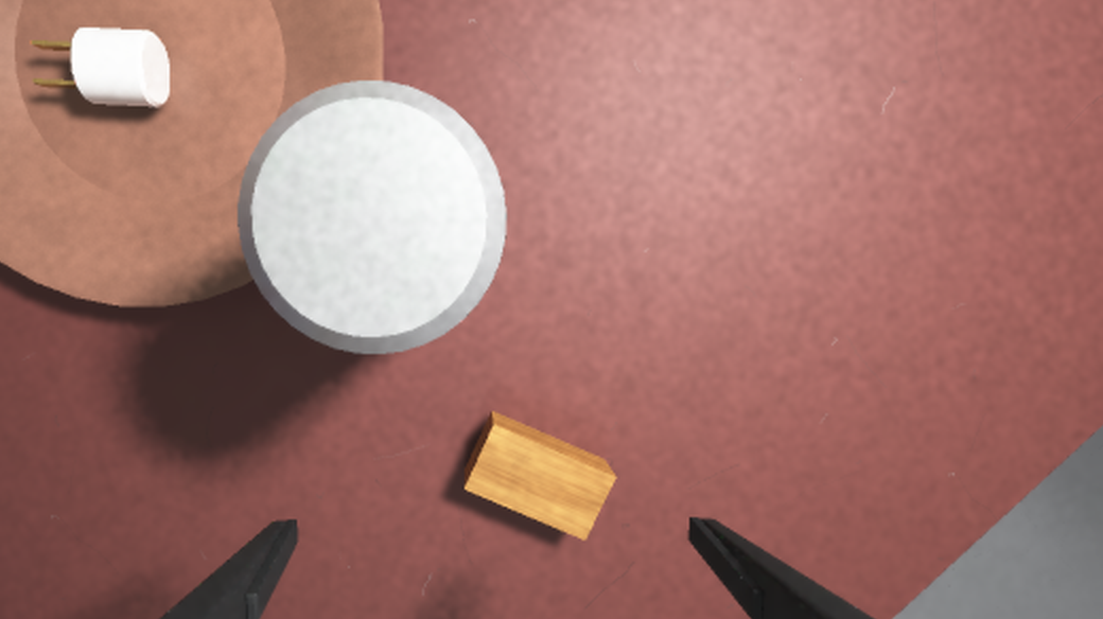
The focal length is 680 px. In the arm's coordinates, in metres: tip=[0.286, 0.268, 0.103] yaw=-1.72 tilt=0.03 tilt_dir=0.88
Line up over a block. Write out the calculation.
Block: at (539, 475)
Where the gripper would land: (482, 406)
Error right in the image ≈ 0.022 m
Error up in the image ≈ -0.022 m
Image right, in the arm's axes = (cos(yaw), sin(yaw)) = (cos(-1.72), sin(-1.72)) = (-0.149, -0.989)
Image up, in the arm's axes = (-sin(yaw), cos(yaw)) = (0.989, -0.149)
Move = error right · image right + error up · image up = 0.022 · (-0.149, -0.989) + (-0.022) · (0.989, -0.149) = (-0.025, -0.018) m
New position = tip + move = (0.286, 0.268) + (-0.025, -0.018) = (0.261, 0.250) m
Length of the move = √((-0.025)² + (-0.018)²) = 0.031 m
Lined up already (within 0.02 m)? 0.031 ≥ 0.02, so no
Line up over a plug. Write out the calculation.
Plug: at (113, 66)
Where the gripper would land: (482, 406)
Error right in the image ≈ -0.125 m
Error up in the image ≈ 0.122 m
Image right, in the arm's axes = (cos(yaw), sin(yaw)) = (cos(-1.72), sin(-1.72)) = (-0.149, -0.989)
Image up, in the arm's axes = (-sin(yaw), cos(yaw)) = (0.989, -0.149)
Move = error right · image right + error up · image up = -0.125 · (-0.149, -0.989) + 0.122 · (0.989, -0.149) = (0.139, 0.105) m
New position = tip + move = (0.286, 0.268) + (0.139, 0.105) = (0.425, 0.373) m
Length of the move = √(0.139² + 0.105²) = 0.174 m
Lined up already (within 0.02 m)? 0.174 ≥ 0.02, so no
